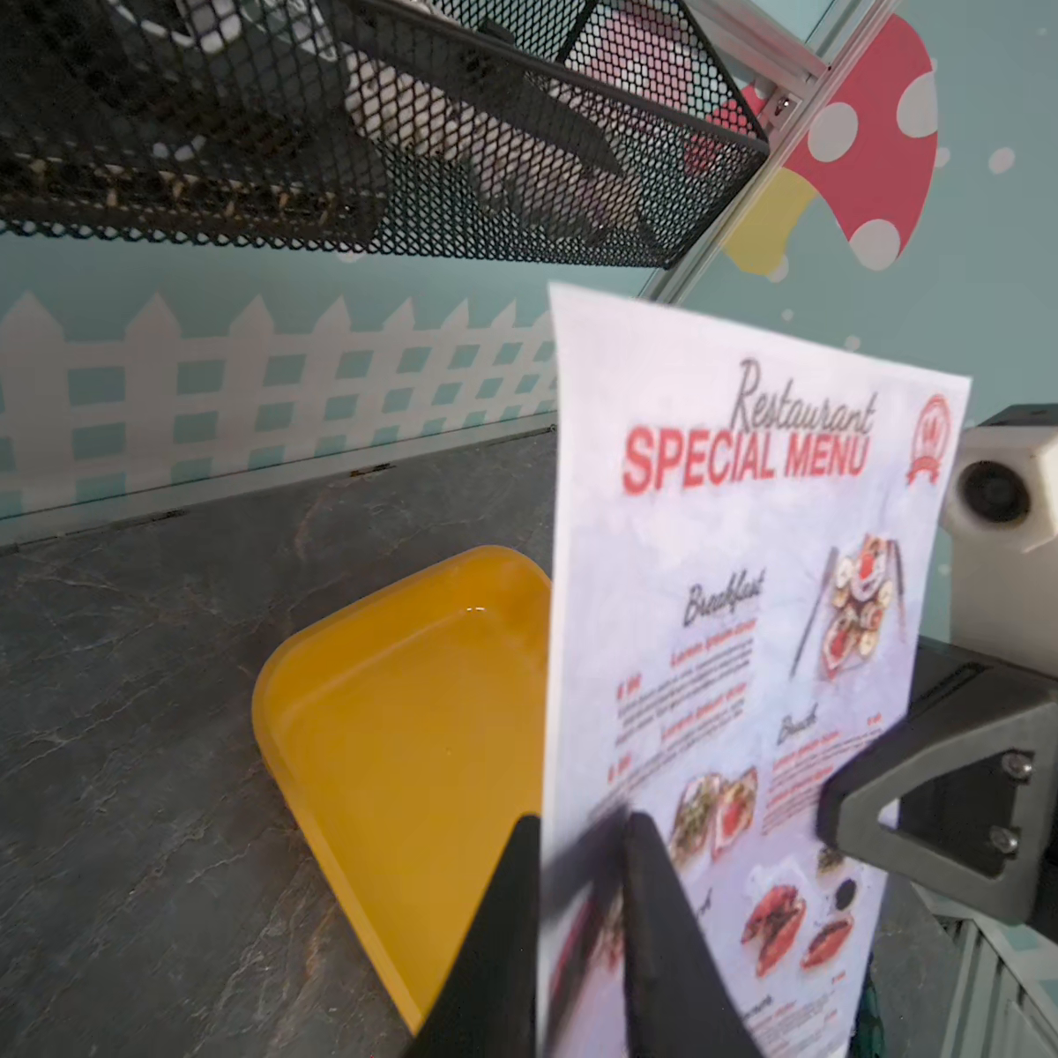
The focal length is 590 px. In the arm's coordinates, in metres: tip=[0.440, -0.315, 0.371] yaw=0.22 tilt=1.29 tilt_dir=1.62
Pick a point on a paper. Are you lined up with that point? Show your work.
Paper: pixel (756, 457)
Going straight down, the gripper lands at: (579, 848)
Error right in the image ≈ 0.006 m
Error up in the image ≈ 0.044 m
Image right, in the arm's axes = (cos(yaw), sin(yaw)) = (cos(0.22), sin(0.22)) = (0.976, 0.218)
Image up, in the arm's axes = (-sin(yaw), cos(yaw)) = (-0.218, 0.976)
Move = error right * image right + error up * image up = 0.006 * (0.976, 0.218) + 0.044 * (-0.218, 0.976) = (-0.004, 0.044) m
Goal = tip + move = (0.440, -0.315) + (-0.004, 0.044) = (0.436, -0.271) m
Distance to move = sqrt((-0.004)^2 + 0.044^2) = 0.044 m
Lined up (within 0.02 m)? 0.044 >= 0.02, so no
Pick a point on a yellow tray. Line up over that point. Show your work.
Yellow tray: pixel (398, 699)
Going straight down, the gripper lands at: (579, 848)
Error right in the image ≈ 0.040 m, ignoring height (the point only appears left of the landing spot because of the viewpoint)
Error up in the image ≈ 0.194 m
Image right, in the arm's axes = (cos(yaw), sin(yaw)) = (cos(0.22), sin(0.22)) = (0.976, 0.218)
Image up, in the arm's axes = (-sin(yaw), cos(yaw)) = (-0.218, 0.976)
Move = error right * image right + error up * image up = 0.040 * (0.976, 0.218) + 0.194 * (-0.218, 0.976) = (-0.003, 0.198) m
Goal = tip + move = (0.440, -0.315) + (-0.003, 0.198) = (0.437, -0.117) m
Distance to move = sqrt((-0.003)^2 + 0.198^2) = 0.198 m
Lined up already (within 0.02 m)? 0.198 >= 0.02, so no
